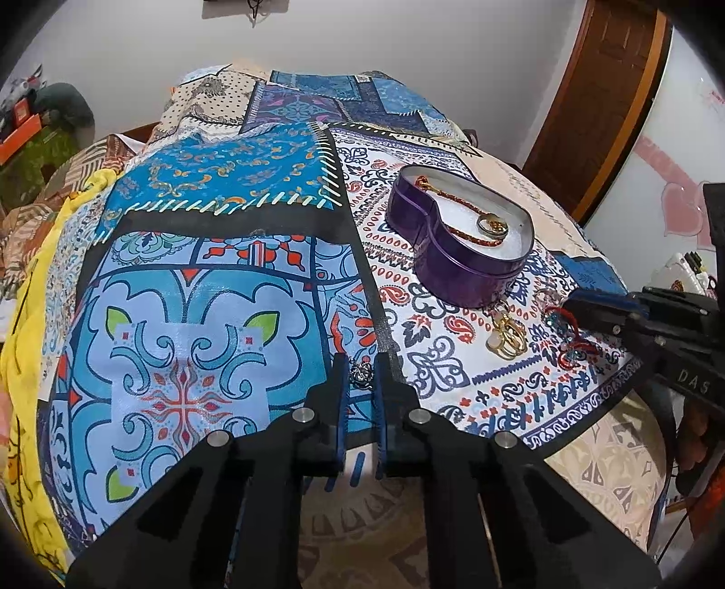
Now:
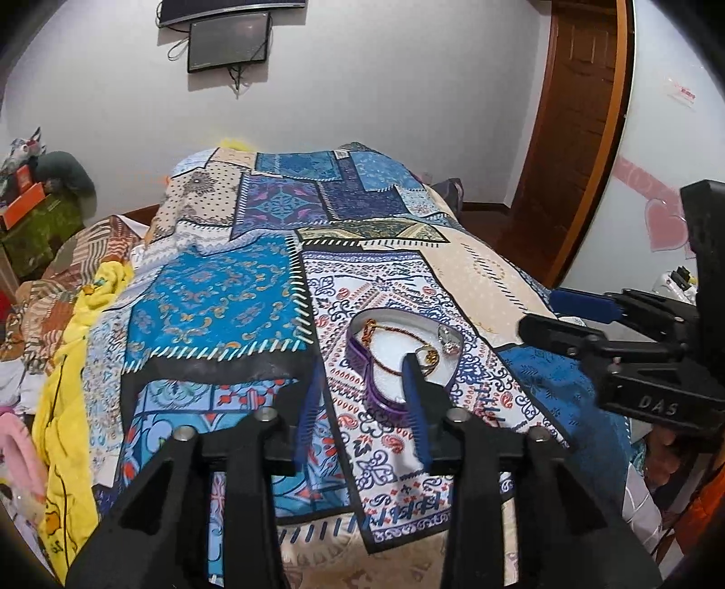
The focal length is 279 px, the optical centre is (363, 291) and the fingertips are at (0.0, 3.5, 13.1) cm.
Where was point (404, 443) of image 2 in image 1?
[474, 330]
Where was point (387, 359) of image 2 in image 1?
[446, 218]
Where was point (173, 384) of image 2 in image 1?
[145, 236]
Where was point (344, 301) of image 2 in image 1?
[380, 170]
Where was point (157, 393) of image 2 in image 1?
[121, 248]
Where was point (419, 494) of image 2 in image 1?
[501, 406]
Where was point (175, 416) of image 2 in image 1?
[137, 275]
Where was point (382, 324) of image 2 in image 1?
[435, 185]
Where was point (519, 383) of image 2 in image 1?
[581, 288]
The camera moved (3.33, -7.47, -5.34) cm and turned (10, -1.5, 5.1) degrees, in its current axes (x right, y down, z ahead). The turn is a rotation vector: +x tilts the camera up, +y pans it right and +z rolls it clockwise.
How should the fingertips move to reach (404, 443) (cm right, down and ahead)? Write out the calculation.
Same point in image 1: (474, 330)
Lens distortion: large, but it mostly cancels out here
With the camera's turn undone = (474, 330) rotated by (-10, 1.5, -5.1) degrees = (492, 371)
Shift in x = 492 − 404 = 88 px
Pixels from centre = 492 − 363 = 129 px
Depth = (focal length × move right − pixels from centre × move ahead) ÷ shift = (279 × 3.33 − 129 × (-5.34)) ÷ 88 = (929.07 − (-688.86)) ÷ 88 = 1617.93 ÷ 88 = 18.4 cm
Right of the camera ≈ 3.1 cm
Down from the camera ≈ 11.3 cm
From the fingertips = (right, down, depth) − fingertips = (3.1, 11.3, 18.4) − (0.0, 3.5, 13.1) = (3.1, 7.8, 5.3) cm
Would the fingertips close on that exact spot? no
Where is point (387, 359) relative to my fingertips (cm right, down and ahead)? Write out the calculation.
Same point in image 1: (446, 218)
Lens distortion: small
With the camera's turn undone = (446, 218) rotated by (-10, 1.5, -5.1) degrees = (447, 261)
Shift in y = 261 − 359 = -98 px
Pixels from centre = 261 − 291 = -30 px
Depth = (focal length × move down − pixels from centre × move ahead) ÷ shift = (279 × (-7.47) − (-30) × (-5.34)) ÷ (-98) = (-2084.13 − 160.2) ÷ (-98) = -2244.33 ÷ (-98) = 22.9 cm
Right of the camera = (x − centre x) × depth ÷ focal length = (387 − 363) × 22.9 ÷ 279 = 2.0 cm
Down from the camera = (y − centre y) × depth ÷ focal length = (359 − 291) × 22.9 ÷ 279 = 5.6 cm
From the fingertips = (right, down, depth) − fingertips = (2.0, 5.6, 22.9) − (0.0, 3.5, 13.1) = (2.0, 2.1, 9.8) cm
Would the fingertips close on that exact spot? no
